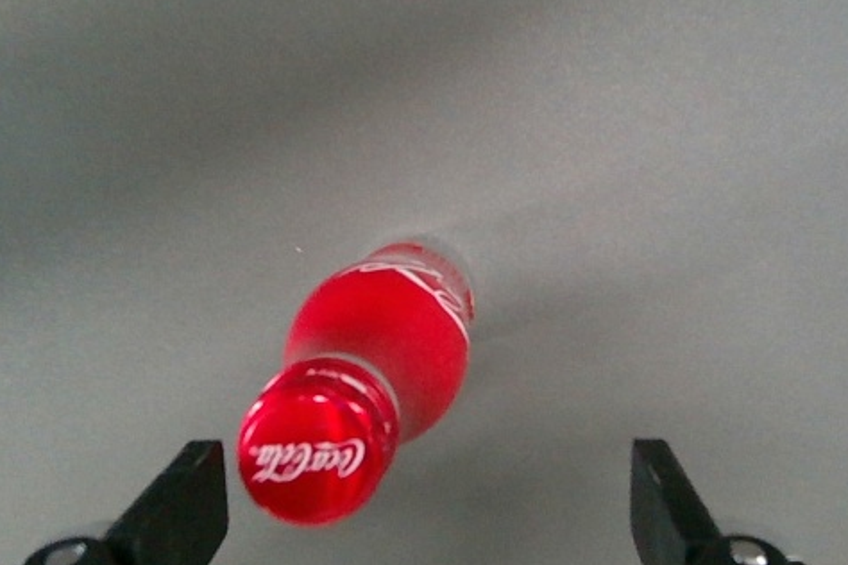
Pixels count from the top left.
Please report the distance between the lens and the red cap at (312, 455). (in centimetres) No need to be exact. Return JSON.
Answer:
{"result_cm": 12}
Relative to the hand, does the red cap at (312, 455) fall on the left or right? Return JSON.
Answer:
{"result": "left"}
